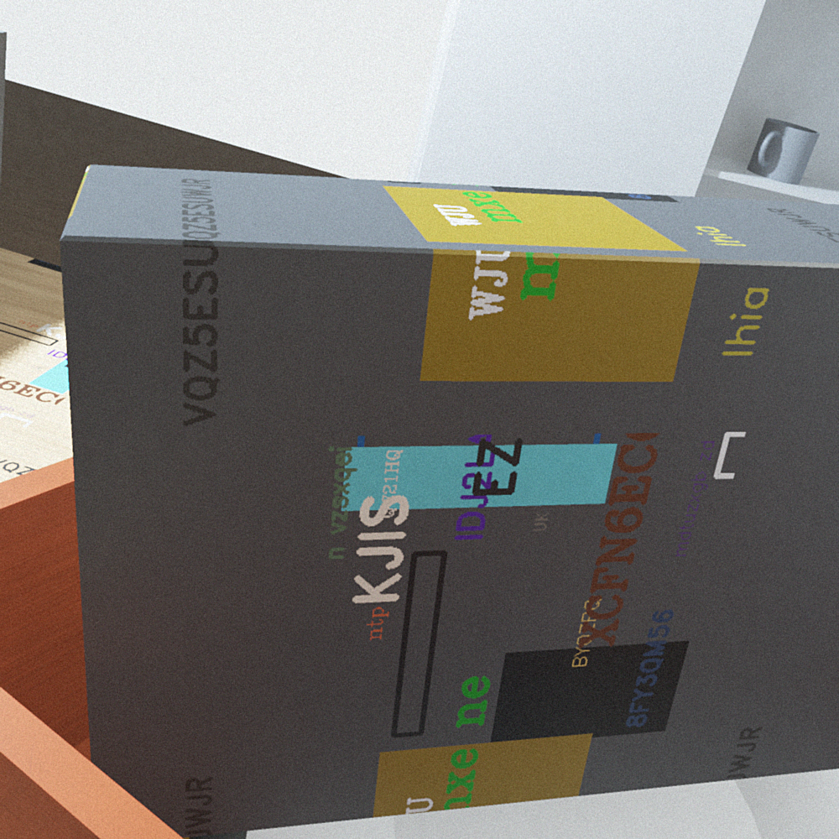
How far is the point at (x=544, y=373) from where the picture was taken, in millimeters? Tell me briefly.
209 millimetres from the camera.

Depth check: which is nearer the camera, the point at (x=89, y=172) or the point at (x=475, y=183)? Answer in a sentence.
The nearer one is the point at (x=89, y=172).

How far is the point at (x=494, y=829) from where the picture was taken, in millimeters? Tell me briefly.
About 288 millimetres.

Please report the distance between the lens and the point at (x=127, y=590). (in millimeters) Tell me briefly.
Somewhere near 210 millimetres.

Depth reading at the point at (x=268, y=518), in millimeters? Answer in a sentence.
The depth is 210 millimetres.

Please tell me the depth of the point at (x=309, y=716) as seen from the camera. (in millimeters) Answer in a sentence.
The point at (x=309, y=716) sits about 237 millimetres away.

